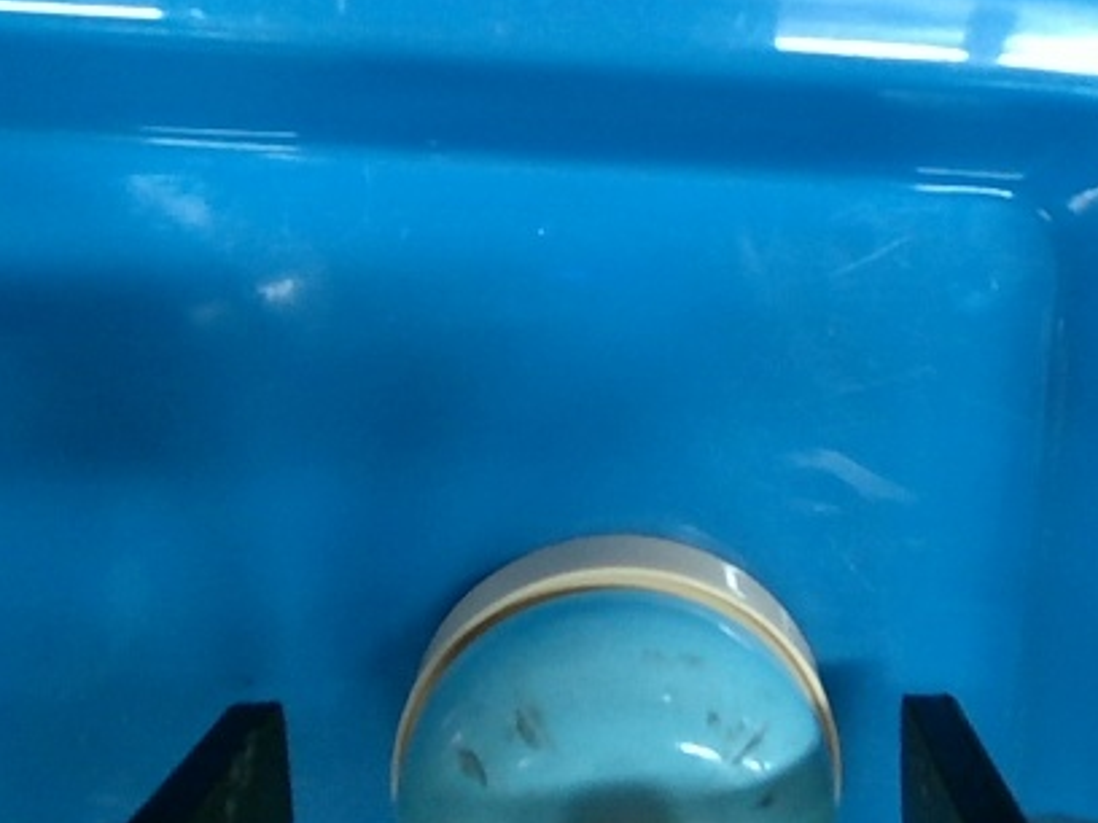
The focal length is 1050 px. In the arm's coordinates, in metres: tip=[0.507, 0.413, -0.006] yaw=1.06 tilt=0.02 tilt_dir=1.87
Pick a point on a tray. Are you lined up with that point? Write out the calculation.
Tray: pixel (270, 278)
Where the gripper would land: (594, 716)
Error right in the picture: about -0.046 m
Error up in the picture: about 0.069 m
Picture right, in the arm's axes = (cos(yaw), sin(yaw)) = (cos(1.06), sin(1.06)) = (0.489, 0.872)
Picture up, in the arm's axes = (-sin(yaw), cos(yaw)) = (-0.872, 0.489)
Move = error right * picture right + error up * picture up = -0.046 * (0.489, 0.872) + 0.069 * (-0.872, 0.489) = (-0.083, -0.006) m
New position = tip + move = (0.507, 0.413) + (-0.083, -0.006) = (0.424, 0.407) m
Length of the move = sqrt((-0.083)^2 + (-0.006)^2) = 0.083 m
Lined up (within 0.02 m)? 0.083 >= 0.02, so no
